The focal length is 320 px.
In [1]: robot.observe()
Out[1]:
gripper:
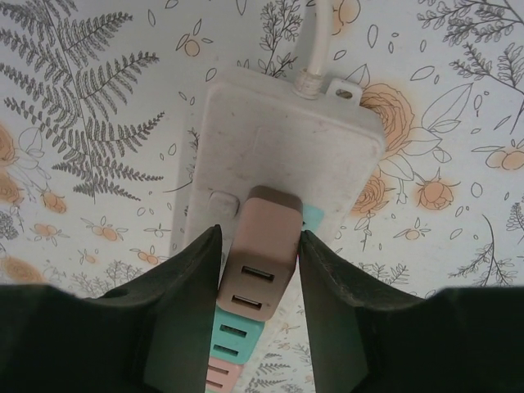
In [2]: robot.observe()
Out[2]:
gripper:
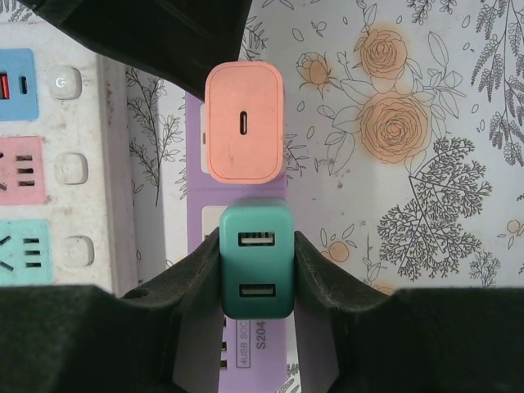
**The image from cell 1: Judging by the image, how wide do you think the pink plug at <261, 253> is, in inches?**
1 inch

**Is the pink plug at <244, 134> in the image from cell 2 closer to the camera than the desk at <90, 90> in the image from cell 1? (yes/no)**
yes

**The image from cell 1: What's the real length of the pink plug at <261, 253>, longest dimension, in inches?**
2 inches

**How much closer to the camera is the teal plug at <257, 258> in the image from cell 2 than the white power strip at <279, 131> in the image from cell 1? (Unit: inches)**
1 inch

